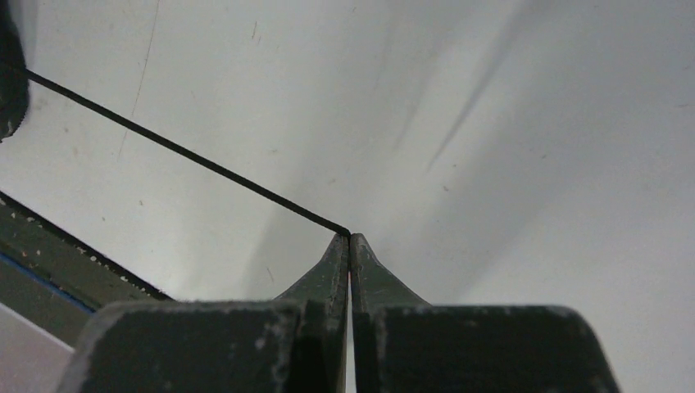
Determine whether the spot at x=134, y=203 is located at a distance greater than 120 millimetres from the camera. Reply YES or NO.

YES

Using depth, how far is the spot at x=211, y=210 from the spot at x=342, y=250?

182 millimetres

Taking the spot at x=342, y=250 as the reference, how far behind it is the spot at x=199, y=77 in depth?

116 millimetres

